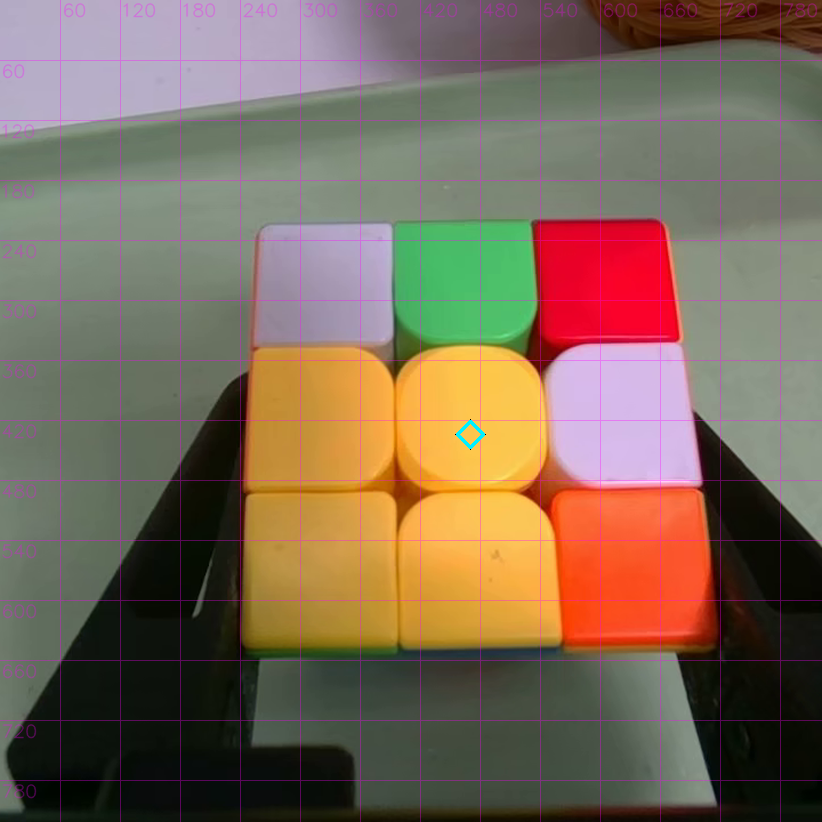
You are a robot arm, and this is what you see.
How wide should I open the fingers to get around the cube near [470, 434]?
0.8 inches.
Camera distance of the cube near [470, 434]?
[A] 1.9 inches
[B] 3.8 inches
[B]
